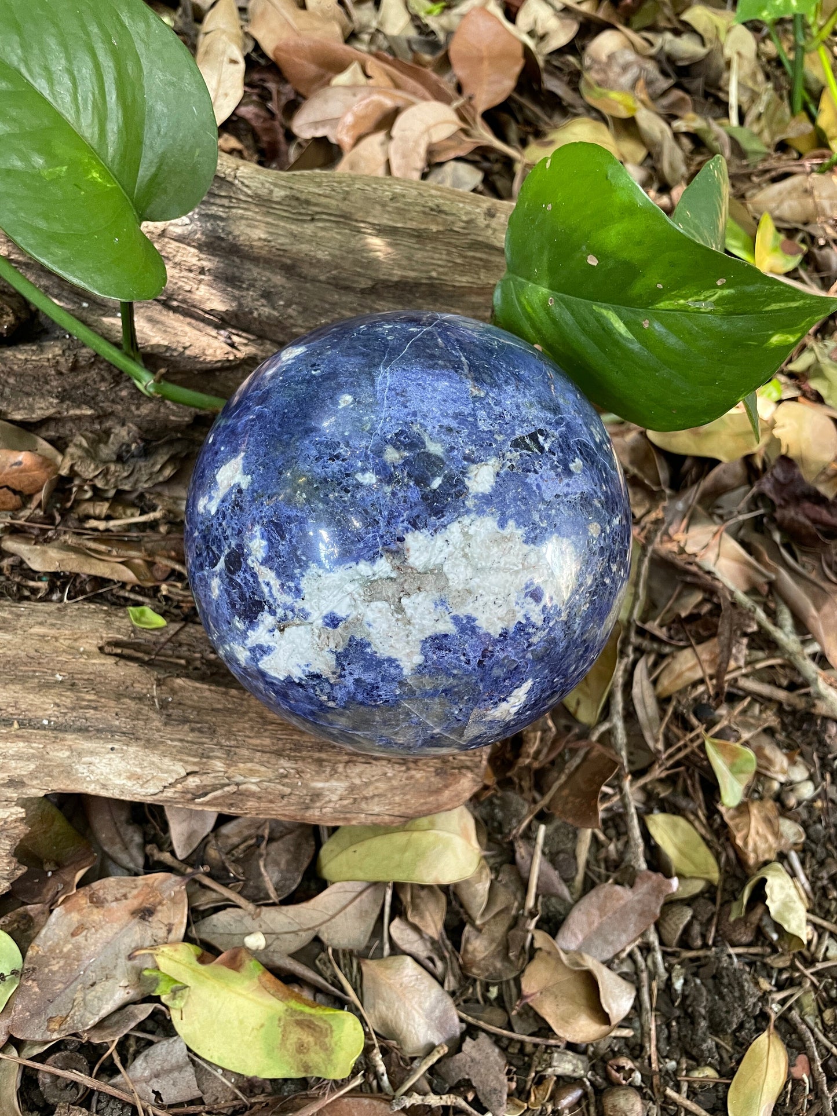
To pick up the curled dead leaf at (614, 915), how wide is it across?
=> ~2.2 cm
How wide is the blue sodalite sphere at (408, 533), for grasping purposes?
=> ~12.0 cm
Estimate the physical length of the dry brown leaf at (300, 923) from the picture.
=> ~5.9 cm
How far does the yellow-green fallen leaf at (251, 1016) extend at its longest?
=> ~6.9 cm
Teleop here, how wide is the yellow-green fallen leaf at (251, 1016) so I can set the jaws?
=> ~3.1 cm
